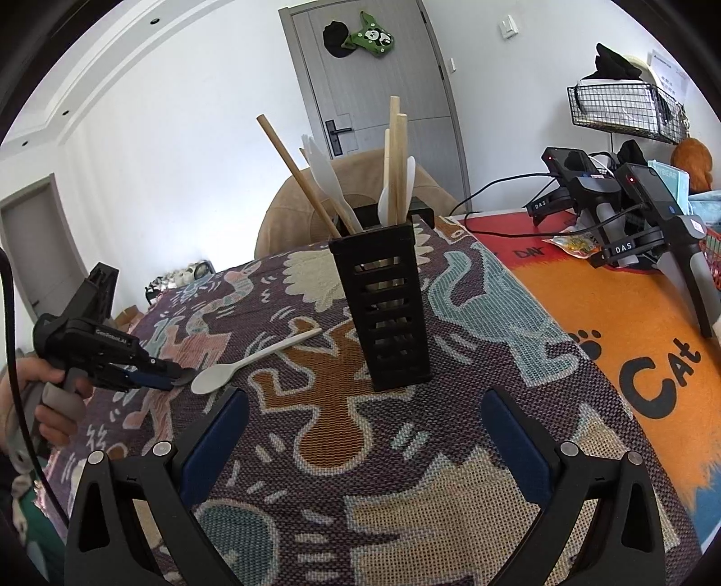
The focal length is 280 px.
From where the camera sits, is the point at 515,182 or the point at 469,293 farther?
the point at 515,182

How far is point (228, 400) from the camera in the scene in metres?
0.093

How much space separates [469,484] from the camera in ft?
0.425

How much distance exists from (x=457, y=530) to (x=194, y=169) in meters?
2.129

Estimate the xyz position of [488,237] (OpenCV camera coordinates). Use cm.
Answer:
(20.1, -11.8, 41.0)

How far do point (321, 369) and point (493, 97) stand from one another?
132.5cm

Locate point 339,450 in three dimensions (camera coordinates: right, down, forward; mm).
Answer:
(-17, 96, 173)

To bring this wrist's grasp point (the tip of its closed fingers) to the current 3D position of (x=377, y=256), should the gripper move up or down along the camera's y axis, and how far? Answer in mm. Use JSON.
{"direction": "up", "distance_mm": 66}

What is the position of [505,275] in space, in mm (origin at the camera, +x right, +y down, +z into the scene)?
(160, -40, 286)

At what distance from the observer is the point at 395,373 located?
20.1 cm

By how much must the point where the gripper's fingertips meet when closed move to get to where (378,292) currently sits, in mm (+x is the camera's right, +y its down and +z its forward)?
(7, -47, 34)

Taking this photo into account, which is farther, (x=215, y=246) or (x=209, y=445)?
(x=215, y=246)

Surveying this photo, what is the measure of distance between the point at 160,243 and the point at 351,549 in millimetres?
2411

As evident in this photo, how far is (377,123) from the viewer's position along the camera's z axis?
1400 mm

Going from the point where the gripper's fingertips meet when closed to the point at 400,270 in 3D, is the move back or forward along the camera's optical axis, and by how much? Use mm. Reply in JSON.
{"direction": "forward", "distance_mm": 27}

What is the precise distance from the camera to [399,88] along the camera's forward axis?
1266 millimetres

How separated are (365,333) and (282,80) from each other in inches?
71.59

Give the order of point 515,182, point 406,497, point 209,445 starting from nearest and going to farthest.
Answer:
point 209,445 → point 406,497 → point 515,182

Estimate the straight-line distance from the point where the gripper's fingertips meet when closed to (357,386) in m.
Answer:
0.094

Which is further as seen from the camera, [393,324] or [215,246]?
[215,246]

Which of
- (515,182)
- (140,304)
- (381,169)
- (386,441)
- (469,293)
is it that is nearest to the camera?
(386,441)

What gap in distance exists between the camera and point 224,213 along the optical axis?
167.2 centimetres

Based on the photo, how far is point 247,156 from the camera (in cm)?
146.8

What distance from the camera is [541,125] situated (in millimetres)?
652

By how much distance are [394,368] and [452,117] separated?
5.838 ft

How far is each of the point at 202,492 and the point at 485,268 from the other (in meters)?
0.339

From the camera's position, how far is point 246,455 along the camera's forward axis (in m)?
0.180
